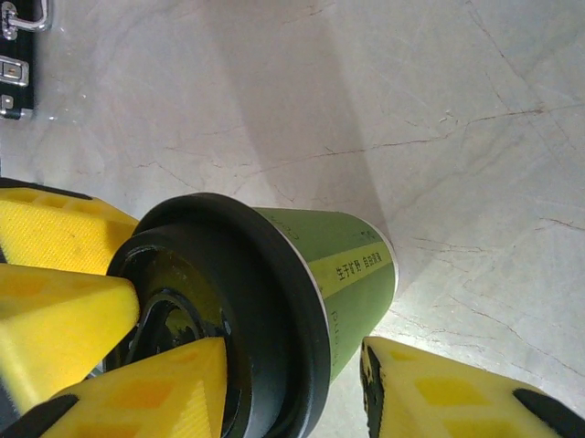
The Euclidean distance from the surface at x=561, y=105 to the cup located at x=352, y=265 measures 107 millimetres.
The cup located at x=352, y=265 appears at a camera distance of 132 millimetres.
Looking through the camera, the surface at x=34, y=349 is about 88 millimetres away.
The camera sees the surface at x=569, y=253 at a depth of 145 millimetres.
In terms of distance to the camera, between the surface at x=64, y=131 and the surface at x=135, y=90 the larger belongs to the surface at x=64, y=131.
